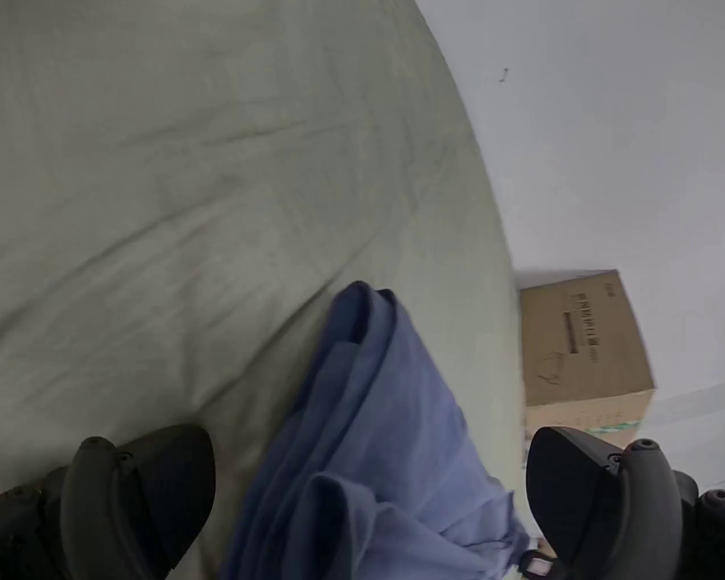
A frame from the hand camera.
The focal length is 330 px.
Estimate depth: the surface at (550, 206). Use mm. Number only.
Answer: 1072
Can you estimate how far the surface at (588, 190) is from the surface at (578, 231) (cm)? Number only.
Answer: 19
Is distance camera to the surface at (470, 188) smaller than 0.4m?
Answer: no
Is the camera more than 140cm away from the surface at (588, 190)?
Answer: no
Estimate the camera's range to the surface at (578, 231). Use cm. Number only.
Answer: 110
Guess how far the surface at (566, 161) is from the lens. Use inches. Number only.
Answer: 37
